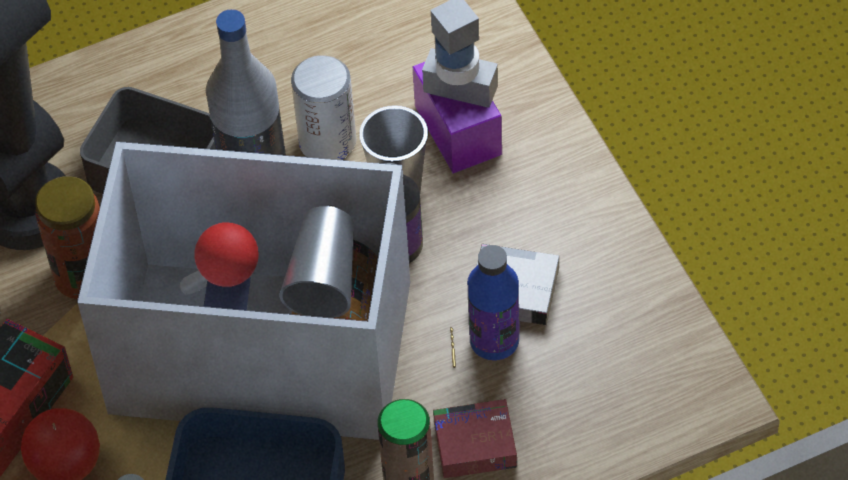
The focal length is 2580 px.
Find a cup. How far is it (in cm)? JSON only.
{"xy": [396, 140], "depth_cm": 288.1}
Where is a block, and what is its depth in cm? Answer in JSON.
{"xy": [459, 126], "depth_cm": 286.4}
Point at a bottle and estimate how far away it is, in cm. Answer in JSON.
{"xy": [493, 305], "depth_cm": 269.1}
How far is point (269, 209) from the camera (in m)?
2.743
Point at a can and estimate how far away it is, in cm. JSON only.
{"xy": [324, 108], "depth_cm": 284.6}
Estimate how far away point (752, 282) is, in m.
3.927
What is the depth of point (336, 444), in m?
2.667
